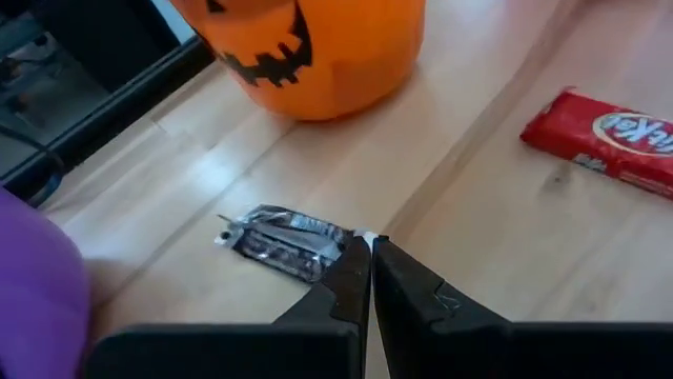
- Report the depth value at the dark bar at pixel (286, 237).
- The dark bar at pixel (286, 237) sits about 6.3 in away.
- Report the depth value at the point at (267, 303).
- The point at (267, 303) sits about 5.8 in away.
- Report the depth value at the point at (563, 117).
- The point at (563, 117) sits about 6.0 in away.
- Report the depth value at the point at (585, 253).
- The point at (585, 253) sits about 4.9 in away.
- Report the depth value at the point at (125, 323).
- The point at (125, 323) sits about 6.3 in away.
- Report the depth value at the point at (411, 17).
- The point at (411, 17) sits about 6.5 in away.
